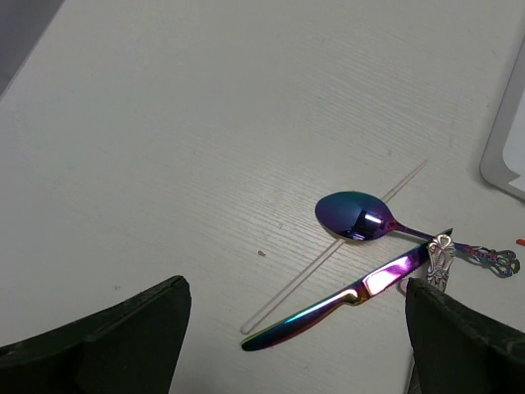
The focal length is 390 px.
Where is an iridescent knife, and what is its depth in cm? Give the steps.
Pixel: (387, 275)
Endpoints: (248, 351), (428, 254)
Size in pixels = sqrt((428 - 248)^2 + (351 - 254)^2) = 204 px
Real size: about 18.2 cm
Depth = focal length * real size / size in pixels = 390 * 18.2 / 204 = 34.8 cm
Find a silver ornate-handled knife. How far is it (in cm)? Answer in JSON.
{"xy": [442, 247], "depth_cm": 35.3}
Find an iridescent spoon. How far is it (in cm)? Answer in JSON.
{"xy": [355, 215], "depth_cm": 34.1}
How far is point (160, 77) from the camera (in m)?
0.35
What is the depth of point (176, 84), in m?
0.35
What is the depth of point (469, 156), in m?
0.38
